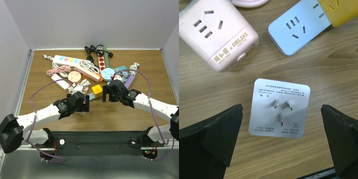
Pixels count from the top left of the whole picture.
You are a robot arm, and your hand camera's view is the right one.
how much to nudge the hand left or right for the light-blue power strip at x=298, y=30 18 mm to the right, roughly.
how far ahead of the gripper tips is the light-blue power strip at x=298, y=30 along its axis Looks like 85 mm.
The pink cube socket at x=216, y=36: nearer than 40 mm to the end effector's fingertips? No.
